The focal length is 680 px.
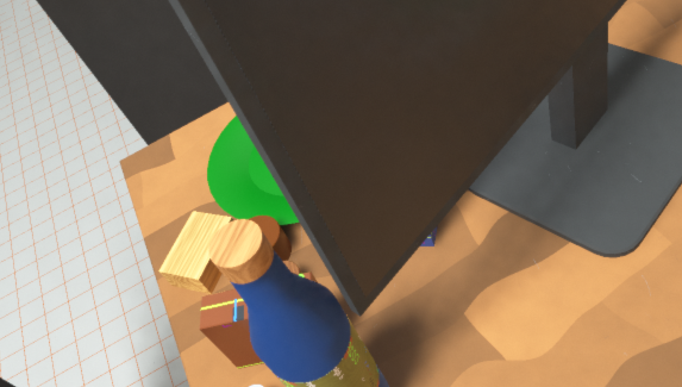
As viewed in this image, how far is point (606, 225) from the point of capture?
21.70 inches

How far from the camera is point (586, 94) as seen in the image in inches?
22.48

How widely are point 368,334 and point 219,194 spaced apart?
0.226 meters

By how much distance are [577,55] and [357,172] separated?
0.239 m

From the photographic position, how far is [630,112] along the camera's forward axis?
612 millimetres

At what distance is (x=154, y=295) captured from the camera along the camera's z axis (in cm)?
152.8

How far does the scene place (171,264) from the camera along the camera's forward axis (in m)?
0.639

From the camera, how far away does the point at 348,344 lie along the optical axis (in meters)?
0.436

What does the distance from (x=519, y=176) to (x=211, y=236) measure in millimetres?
290

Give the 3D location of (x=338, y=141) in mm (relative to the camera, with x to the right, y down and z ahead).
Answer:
(-1, -26, 341)

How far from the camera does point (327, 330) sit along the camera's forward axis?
0.413 m

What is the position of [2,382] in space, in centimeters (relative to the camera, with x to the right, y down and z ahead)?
(-46.4, 26.0, 96.3)

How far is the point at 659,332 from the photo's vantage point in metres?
0.497

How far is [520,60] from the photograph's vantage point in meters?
0.442

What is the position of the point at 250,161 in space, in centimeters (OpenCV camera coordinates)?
(-9.6, -3.4, 72.6)

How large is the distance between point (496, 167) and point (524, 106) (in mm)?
151
